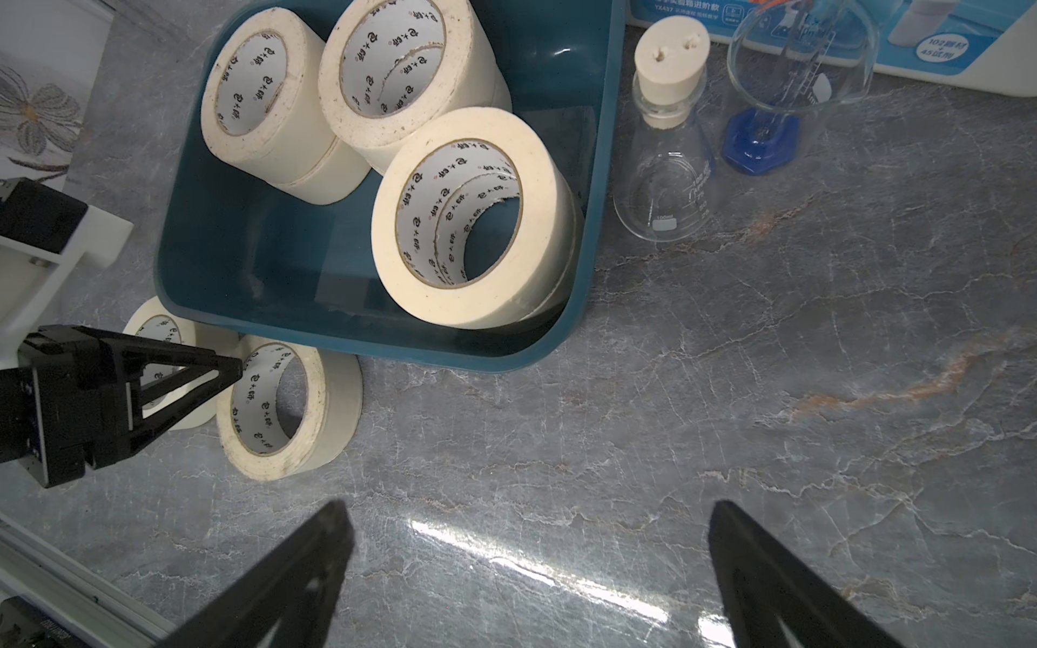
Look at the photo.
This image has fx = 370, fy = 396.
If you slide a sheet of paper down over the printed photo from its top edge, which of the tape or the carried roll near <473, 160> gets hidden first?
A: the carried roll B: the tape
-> A
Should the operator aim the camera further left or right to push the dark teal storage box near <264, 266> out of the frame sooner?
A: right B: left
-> A
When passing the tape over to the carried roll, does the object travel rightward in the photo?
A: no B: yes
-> B
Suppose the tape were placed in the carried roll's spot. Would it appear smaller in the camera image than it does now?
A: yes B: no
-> B
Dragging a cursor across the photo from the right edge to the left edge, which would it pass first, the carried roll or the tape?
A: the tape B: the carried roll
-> B
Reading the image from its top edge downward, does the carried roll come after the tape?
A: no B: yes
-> A
